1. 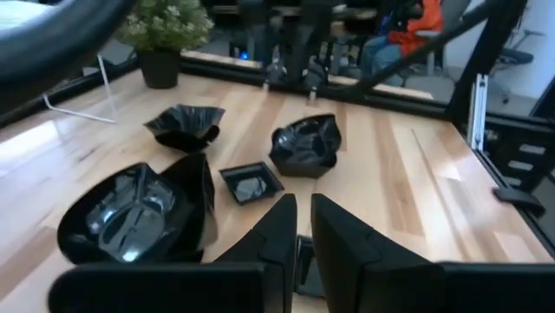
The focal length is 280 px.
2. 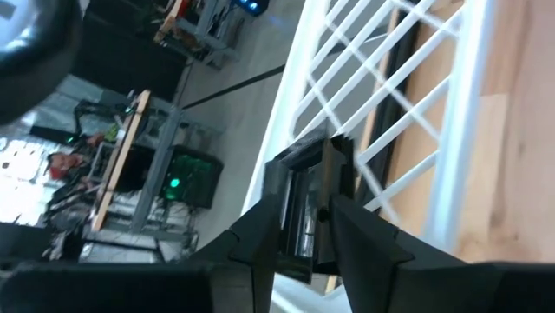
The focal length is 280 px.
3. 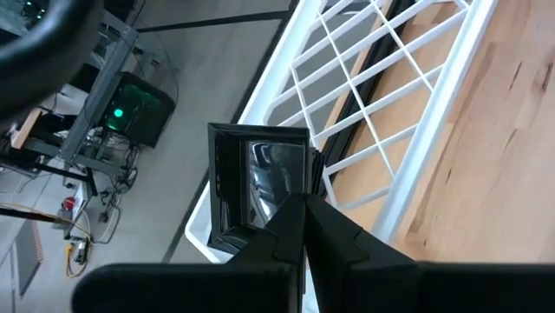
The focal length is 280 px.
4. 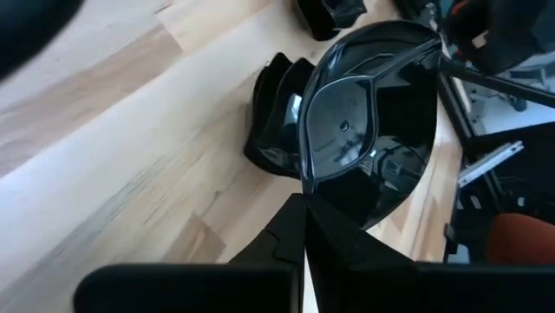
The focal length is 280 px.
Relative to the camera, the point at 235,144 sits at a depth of 24.1 centimeters.
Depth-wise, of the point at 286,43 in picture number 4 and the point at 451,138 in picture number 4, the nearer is the point at 286,43 in picture number 4.
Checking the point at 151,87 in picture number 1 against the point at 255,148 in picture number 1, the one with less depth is the point at 255,148 in picture number 1.
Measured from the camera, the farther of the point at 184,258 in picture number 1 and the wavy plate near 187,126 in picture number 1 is the wavy plate near 187,126 in picture number 1.
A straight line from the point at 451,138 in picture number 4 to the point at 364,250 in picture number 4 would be 67.1 centimeters long.
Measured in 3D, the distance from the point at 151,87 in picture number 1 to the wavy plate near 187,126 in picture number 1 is 24.2 centimeters.
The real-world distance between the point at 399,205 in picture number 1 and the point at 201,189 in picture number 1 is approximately 25.6 centimeters.
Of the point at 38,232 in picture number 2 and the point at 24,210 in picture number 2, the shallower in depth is the point at 38,232 in picture number 2.
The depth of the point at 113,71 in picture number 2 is 364.8 centimeters.
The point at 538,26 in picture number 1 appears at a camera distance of 314.3 centimeters.
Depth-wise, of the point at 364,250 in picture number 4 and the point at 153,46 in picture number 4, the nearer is the point at 364,250 in picture number 4.
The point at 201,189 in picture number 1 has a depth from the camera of 22.6 centimeters.
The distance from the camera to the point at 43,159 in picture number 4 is 15.3 centimeters.
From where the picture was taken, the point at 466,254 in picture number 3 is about 22.6 centimeters away.
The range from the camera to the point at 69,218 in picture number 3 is 309.2 centimeters.
